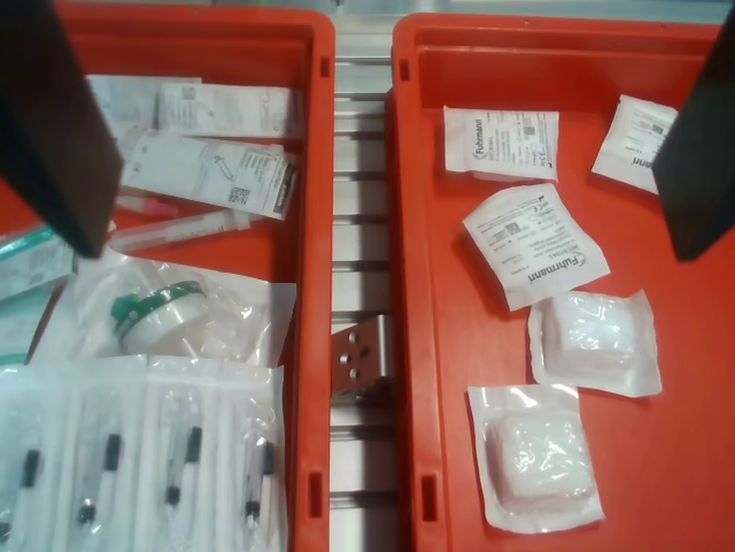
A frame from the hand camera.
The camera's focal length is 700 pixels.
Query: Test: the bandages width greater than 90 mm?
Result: Nope
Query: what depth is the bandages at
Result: Looks like 472 mm.
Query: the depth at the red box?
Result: Roughly 453 mm from the viewpoint.
